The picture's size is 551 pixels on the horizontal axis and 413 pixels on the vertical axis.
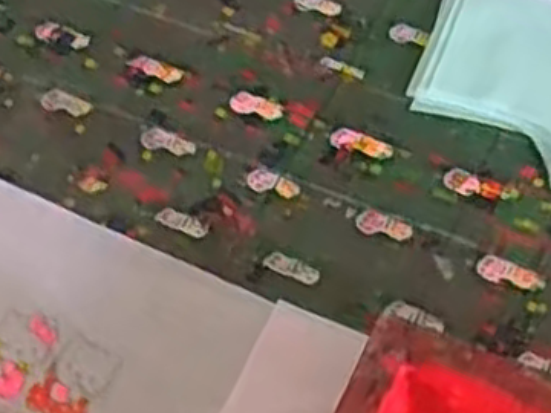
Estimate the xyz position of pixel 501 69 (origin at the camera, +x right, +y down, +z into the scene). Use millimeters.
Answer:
(151, -92, 675)

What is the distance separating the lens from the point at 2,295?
59.5cm

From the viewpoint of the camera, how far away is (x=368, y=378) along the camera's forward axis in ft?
1.710

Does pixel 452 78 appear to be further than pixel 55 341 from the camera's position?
Yes

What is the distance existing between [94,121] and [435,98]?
22.5 cm

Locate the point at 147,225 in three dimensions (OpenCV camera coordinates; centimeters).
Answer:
(-7.8, 1.1, 62.4)

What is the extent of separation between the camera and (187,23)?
0.714 meters

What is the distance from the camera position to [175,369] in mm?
565

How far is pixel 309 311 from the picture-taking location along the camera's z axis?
587 millimetres

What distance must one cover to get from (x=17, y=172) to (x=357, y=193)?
217 mm

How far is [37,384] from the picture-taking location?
566mm

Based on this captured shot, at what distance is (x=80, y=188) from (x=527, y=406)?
0.979ft

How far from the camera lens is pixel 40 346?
0.579 metres

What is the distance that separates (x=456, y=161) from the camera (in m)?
0.646

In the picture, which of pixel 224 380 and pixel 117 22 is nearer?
pixel 224 380

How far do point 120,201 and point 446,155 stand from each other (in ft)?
0.683

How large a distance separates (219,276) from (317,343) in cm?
7.4

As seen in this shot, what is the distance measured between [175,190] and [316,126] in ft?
0.335

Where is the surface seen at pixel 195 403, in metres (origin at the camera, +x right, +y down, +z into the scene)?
(-0.043, 0.105, 0.557)

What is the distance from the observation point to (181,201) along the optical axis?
633 mm
